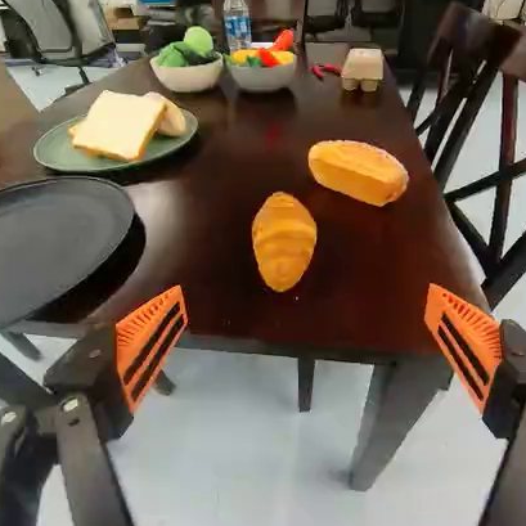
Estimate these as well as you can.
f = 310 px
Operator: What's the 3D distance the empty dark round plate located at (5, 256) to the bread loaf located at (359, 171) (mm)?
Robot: 405 millimeters
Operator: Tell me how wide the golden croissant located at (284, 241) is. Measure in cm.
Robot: 6.4 centimeters
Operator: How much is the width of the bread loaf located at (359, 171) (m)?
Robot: 0.069 meters
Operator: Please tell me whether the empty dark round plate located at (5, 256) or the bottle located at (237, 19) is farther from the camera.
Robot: The bottle
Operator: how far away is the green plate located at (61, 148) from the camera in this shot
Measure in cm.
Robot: 50.3 centimeters
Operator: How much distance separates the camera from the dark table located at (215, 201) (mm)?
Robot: 405 millimeters
